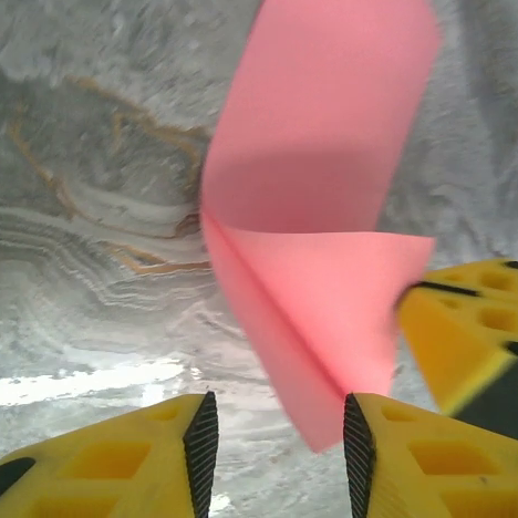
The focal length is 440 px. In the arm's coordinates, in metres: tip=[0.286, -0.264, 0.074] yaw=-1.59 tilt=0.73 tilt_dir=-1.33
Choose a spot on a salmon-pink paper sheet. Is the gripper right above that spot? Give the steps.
Salmon-pink paper sheet: at (329, 85)
Where the gripper would land: (152, 322)
Error right in the picture ~ 0.076 m
Error up in the picture ~ 0.074 m
Picture right, in the arm's axes = (cos(yaw), sin(yaw)) = (cos(-1.59), sin(-1.59)) = (-0.019, -1.000)
Picture up, in the arm's axes = (-sin(yaw), cos(yaw)) = (1.000, -0.019)
Move = error right * picture right + error up * picture up = 0.076 * (-0.019, -1.000) + 0.074 * (1.000, -0.019) = (0.073, -0.077) m
New position = tip + move = (0.286, -0.264) + (0.073, -0.077) = (0.359, -0.341) m
Distance to move = sqrt(0.073**2 + (-0.077)**2) = 0.106 m
Lined up (within 0.02 m)? 0.106 >= 0.02, so no
